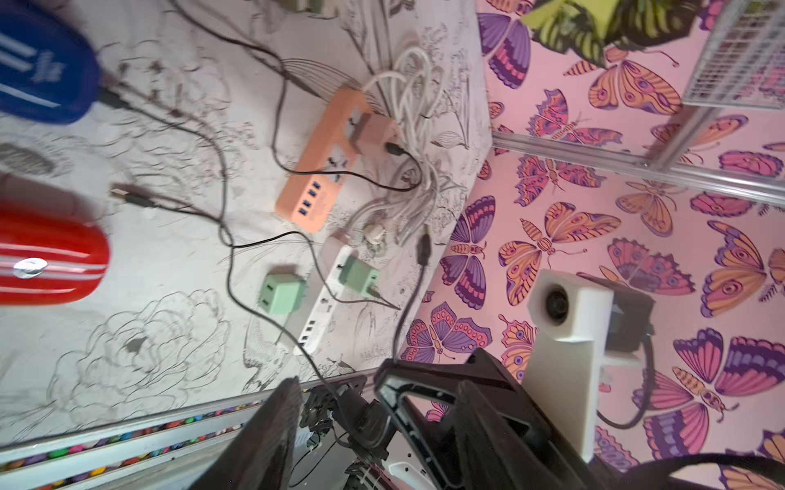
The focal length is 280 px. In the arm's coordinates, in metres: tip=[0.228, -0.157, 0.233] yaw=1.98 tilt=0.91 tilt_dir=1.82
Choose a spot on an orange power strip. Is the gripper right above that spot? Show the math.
Orange power strip: pixel (306, 199)
Going straight down, the gripper lands at: (380, 395)
Gap right in the image ≈ 0.126 m (measured parallel to the ground, though from here the point appears left of the landing spot)
Gap up in the image ≈ -0.038 m (measured parallel to the ground, though from here the point appears above the landing spot)
Image right, in the arm's axes = (cos(yaw), sin(yaw)) = (cos(1.98), sin(1.98)) = (-0.398, 0.917)
Image up, in the arm's axes = (-sin(yaw), cos(yaw)) = (-0.917, -0.398)
Move = gap right × image right + gap up × image up = 0.126 × (-0.398, 0.917) + (-0.038) × (-0.917, -0.398) = (-0.015, 0.131) m
Target = tip + move = (0.228, -0.157) + (-0.015, 0.131) = (0.213, -0.026) m
Distance to move = √((-0.015)² + 0.131²) = 0.132 m
Lined up (within 0.02 m)? 0.132 ≥ 0.02, so no
